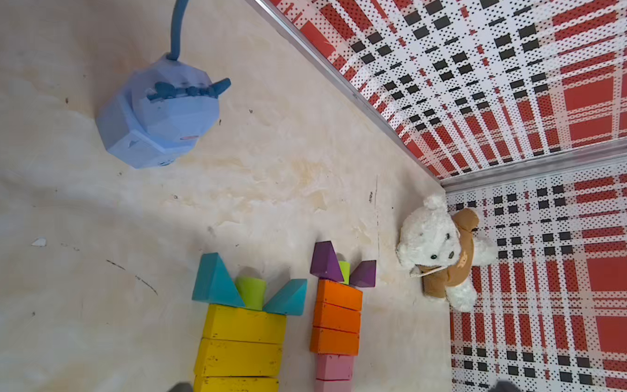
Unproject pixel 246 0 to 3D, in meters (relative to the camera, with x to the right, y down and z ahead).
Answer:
(-0.082, -0.230, 0.428)

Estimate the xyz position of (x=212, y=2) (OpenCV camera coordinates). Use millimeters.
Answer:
(-110, -201, 382)

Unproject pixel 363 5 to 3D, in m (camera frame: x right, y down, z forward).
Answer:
(0.078, -0.262, 0.485)

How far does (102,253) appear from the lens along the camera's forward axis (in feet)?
0.845

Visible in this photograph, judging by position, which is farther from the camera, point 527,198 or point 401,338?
point 527,198

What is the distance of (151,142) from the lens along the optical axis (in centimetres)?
24.7

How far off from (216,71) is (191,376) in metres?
0.295

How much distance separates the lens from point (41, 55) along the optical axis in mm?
257

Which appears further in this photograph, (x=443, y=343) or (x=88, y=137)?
(x=443, y=343)

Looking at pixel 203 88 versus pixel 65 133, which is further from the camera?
pixel 65 133

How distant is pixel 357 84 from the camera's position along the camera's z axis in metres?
0.628

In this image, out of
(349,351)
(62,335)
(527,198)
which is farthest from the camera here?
(527,198)

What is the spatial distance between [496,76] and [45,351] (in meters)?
0.683

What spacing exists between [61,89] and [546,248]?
2.918 feet

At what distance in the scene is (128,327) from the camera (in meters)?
0.259

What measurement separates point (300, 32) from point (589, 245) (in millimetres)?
737

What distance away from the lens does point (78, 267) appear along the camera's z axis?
245 mm

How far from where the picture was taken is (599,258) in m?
0.626

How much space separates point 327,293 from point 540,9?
0.475m

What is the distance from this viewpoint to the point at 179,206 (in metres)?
0.309

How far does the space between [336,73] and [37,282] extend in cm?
48.5

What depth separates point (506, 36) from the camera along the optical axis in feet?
1.588

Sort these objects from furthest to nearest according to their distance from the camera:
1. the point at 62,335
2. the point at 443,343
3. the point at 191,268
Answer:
1. the point at 443,343
2. the point at 191,268
3. the point at 62,335
